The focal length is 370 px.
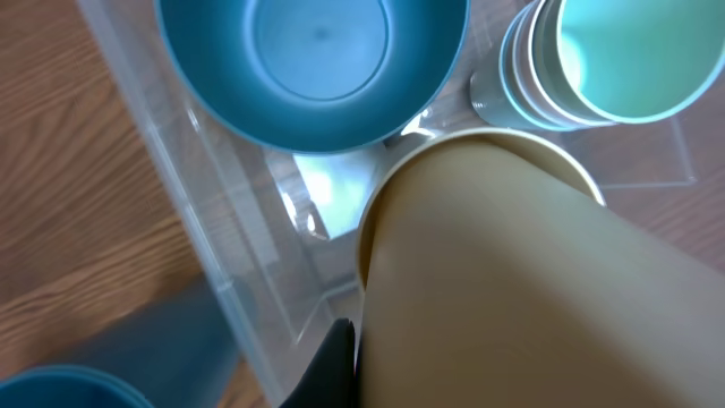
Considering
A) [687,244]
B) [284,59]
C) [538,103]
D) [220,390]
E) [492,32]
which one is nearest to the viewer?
[538,103]

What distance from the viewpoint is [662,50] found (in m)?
0.179

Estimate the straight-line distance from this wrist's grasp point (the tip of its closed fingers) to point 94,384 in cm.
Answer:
13.4

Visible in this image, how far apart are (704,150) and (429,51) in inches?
10.16

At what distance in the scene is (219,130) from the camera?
8.74 inches

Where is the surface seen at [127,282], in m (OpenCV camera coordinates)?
(-0.202, 0.066, 0.312)

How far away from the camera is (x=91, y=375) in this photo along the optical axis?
14.8 centimetres

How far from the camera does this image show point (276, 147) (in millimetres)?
205

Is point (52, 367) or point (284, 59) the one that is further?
point (284, 59)

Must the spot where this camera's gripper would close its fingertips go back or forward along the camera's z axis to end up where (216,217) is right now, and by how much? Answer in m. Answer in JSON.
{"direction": "forward", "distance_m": 0.091}

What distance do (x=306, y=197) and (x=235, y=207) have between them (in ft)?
0.330

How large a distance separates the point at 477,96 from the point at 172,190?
21.2cm

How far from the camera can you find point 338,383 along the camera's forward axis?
6.3 cm

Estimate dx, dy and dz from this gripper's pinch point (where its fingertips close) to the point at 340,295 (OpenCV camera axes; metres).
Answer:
(-0.019, 0.043, 0.219)

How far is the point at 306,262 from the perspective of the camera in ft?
1.020

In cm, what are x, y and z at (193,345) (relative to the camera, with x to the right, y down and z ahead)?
(-9.4, 7.7, 20.1)

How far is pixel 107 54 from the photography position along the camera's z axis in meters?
0.163

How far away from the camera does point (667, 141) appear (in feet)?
0.997

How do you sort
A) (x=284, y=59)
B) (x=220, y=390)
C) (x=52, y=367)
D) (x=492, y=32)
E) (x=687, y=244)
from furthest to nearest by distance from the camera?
1. (x=687, y=244)
2. (x=492, y=32)
3. (x=284, y=59)
4. (x=220, y=390)
5. (x=52, y=367)

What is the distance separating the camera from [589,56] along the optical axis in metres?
0.228

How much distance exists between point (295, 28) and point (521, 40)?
6.00 inches

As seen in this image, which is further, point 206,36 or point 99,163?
point 99,163

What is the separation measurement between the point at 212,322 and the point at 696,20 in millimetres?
296

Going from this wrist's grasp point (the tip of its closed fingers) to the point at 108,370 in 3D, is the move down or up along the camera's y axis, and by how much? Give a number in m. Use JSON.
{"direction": "down", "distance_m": 0.036}

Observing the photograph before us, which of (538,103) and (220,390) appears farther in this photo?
(220,390)

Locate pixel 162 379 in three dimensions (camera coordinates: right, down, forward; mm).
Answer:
(-92, 79, 166)

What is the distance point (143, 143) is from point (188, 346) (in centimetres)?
18.3
